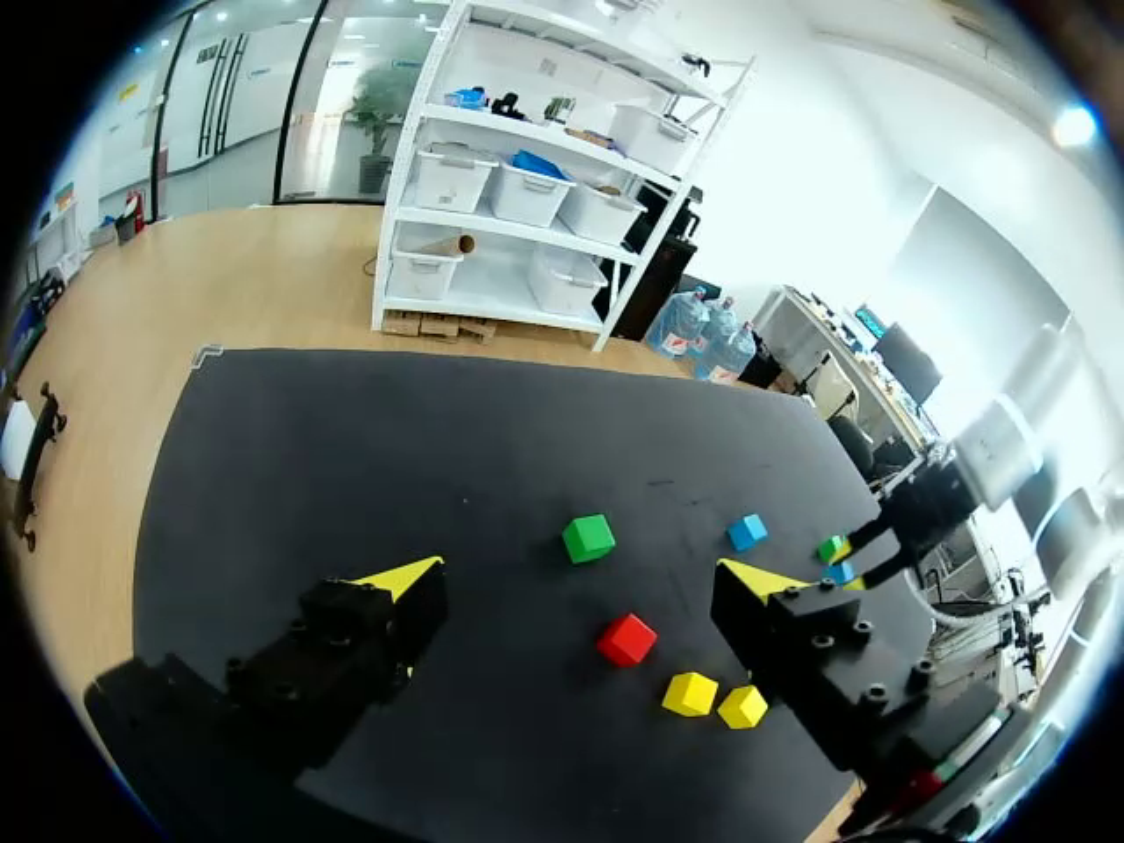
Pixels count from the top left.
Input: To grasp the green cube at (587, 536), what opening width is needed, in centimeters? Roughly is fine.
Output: 4
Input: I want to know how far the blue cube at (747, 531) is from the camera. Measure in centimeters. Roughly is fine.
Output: 38
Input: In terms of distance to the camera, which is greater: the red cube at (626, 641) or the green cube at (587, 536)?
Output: green cube
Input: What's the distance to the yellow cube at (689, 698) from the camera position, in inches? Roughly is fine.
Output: 9
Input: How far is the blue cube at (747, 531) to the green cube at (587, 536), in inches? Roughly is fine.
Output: 8
